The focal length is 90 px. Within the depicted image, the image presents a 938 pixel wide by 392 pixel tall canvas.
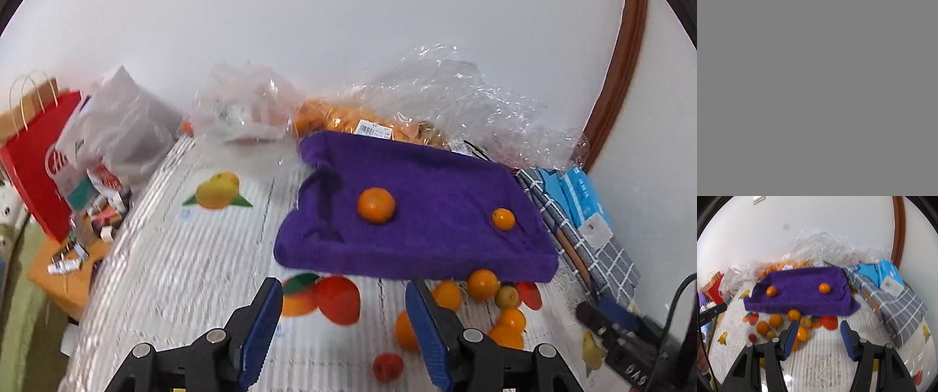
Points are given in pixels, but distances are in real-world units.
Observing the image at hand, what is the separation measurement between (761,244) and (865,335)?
26.47 inches

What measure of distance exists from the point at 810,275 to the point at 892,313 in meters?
0.331

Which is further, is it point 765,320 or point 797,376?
point 765,320

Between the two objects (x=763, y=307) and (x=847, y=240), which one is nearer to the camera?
(x=763, y=307)

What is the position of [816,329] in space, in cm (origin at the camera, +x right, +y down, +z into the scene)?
(-0.6, 7.7, 21.8)

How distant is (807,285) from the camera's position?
34.1 cm

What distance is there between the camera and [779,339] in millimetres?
71

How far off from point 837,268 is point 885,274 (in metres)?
0.194

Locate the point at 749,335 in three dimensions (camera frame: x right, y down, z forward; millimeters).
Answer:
(-190, 102, 184)

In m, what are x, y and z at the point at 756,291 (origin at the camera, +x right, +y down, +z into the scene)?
(-0.241, -0.025, 0.297)

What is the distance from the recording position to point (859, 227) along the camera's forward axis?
0.349 m

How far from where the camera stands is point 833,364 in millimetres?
153

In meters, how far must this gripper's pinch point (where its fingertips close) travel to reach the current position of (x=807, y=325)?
0.089

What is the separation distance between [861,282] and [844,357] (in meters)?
0.211

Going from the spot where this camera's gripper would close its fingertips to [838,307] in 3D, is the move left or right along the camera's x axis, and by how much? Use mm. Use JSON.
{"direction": "right", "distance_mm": 47}

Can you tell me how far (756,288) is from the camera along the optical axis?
1.000 ft

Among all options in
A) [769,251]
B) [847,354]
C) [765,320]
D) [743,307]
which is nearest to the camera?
[847,354]

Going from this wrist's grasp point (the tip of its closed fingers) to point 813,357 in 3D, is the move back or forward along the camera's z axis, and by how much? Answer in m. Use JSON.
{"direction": "forward", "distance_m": 0.040}

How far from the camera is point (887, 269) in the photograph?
248mm

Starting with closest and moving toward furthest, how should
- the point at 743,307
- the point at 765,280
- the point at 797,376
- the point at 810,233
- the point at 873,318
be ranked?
the point at 797,376 < the point at 873,318 < the point at 743,307 < the point at 765,280 < the point at 810,233

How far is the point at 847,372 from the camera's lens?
136mm

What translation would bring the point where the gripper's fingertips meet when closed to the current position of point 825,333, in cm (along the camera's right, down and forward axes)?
(1.3, 4.7, 7.9)

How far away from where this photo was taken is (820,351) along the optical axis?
6.96 inches

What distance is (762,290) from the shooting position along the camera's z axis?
32.5 centimetres

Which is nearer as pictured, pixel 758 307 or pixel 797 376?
pixel 797 376

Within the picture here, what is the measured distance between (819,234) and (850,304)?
0.392m

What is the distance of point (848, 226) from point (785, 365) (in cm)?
60.2
